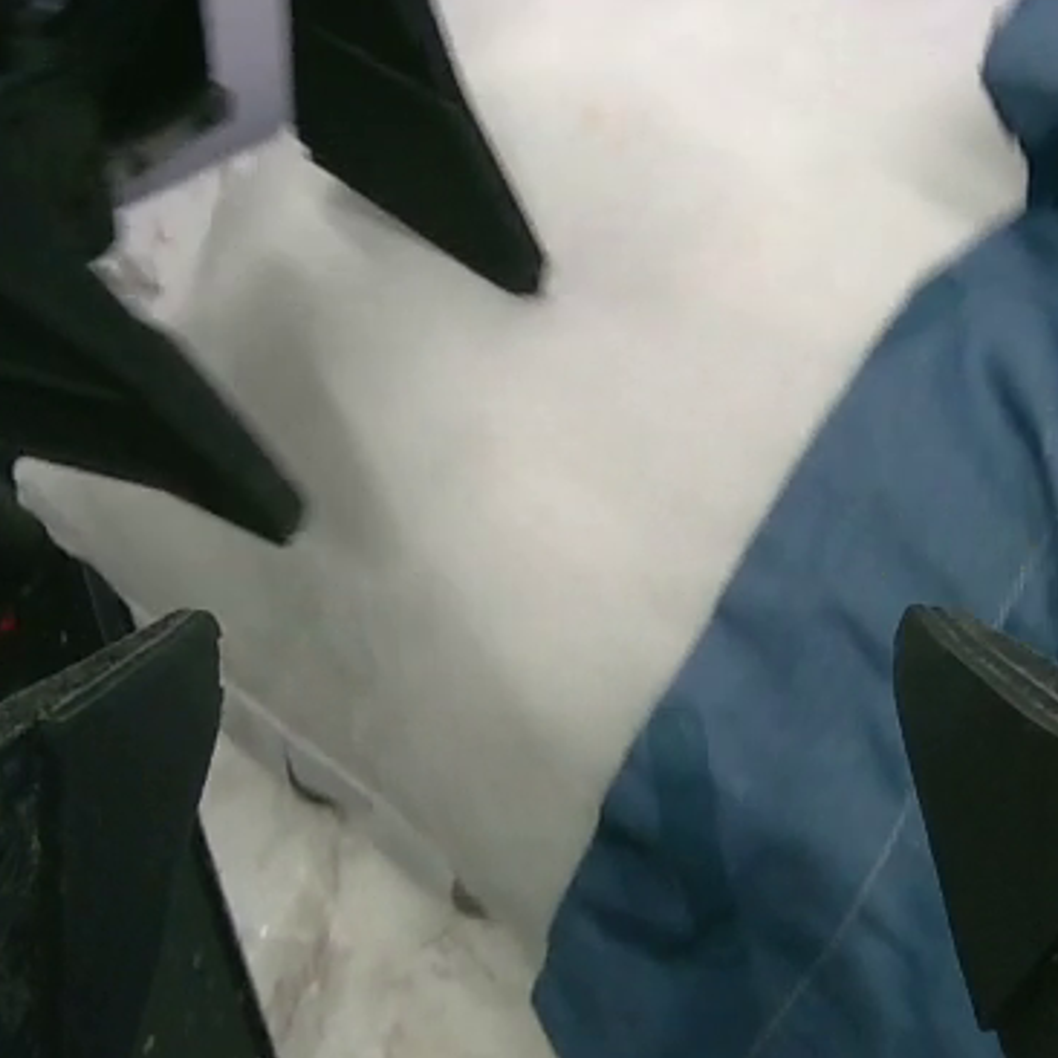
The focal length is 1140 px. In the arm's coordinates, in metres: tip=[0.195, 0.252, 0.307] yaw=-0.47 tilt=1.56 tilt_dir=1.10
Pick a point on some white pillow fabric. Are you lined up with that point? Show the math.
White pillow fabric: at (735, 111)
Spot straight below the gripper: (643, 868)
Gap right in the picture: about 0.036 m
Gap up in the picture: about 0.162 m
Picture right, in the arm's axes = (cos(yaw), sin(yaw)) = (cos(-0.47), sin(-0.47)) = (0.892, -0.453)
Picture up, in the arm's axes = (-sin(yaw), cos(yaw)) = (0.453, 0.892)
Move = gap right * picture right + gap up * picture up = 0.036 * (0.892, -0.453) + 0.162 * (0.453, 0.892) = (0.105, 0.128) m
New position = tip + move = (0.195, 0.252) + (0.105, 0.128) = (0.300, 0.380) m
Distance to move = sqrt(0.105^2 + 0.128^2) = 0.166 m
Lined up (within 0.02 m)? 0.166 >= 0.02, so no
